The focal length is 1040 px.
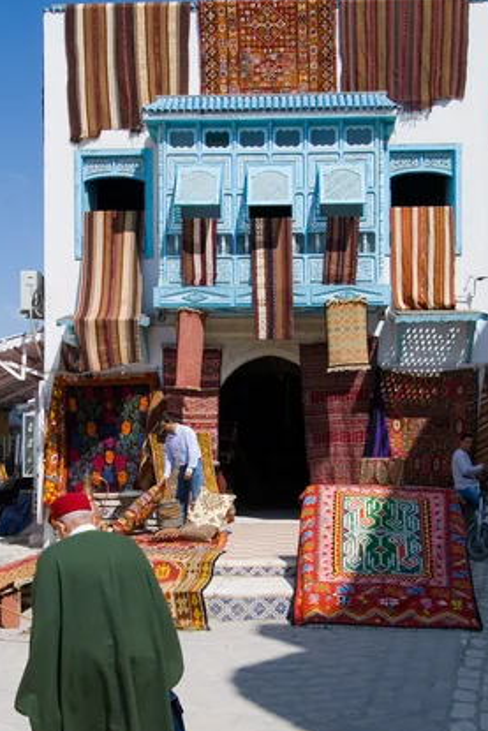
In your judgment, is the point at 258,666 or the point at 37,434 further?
the point at 37,434

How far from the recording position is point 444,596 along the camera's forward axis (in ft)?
28.2

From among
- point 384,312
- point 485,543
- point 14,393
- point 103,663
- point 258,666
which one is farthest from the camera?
point 14,393

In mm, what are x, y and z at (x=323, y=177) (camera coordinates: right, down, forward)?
(1025, -2433, 13442)

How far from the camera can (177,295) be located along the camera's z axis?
44.8 ft

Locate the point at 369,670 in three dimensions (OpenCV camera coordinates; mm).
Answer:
(864, 2105, 7079)

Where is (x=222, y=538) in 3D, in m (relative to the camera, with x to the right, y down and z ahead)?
(-0.24, 1.94, 11.60)

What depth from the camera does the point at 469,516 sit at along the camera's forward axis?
38.8 ft

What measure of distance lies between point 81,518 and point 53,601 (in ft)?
1.26

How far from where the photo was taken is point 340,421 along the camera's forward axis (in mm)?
13728

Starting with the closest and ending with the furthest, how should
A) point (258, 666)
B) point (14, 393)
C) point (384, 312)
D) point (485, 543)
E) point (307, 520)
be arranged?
1. point (258, 666)
2. point (307, 520)
3. point (485, 543)
4. point (384, 312)
5. point (14, 393)

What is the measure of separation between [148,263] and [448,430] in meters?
4.62

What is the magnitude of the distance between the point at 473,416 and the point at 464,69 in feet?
15.4

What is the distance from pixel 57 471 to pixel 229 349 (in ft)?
9.54

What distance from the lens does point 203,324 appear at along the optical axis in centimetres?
1387

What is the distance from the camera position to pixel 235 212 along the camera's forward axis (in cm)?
1372

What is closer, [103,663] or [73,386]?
[103,663]

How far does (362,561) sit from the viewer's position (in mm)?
9112

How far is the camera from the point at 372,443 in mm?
13673

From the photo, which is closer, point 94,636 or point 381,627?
point 94,636

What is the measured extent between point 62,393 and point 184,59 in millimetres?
4893

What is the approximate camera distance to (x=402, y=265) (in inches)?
545

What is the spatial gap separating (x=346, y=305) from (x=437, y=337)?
1410 mm
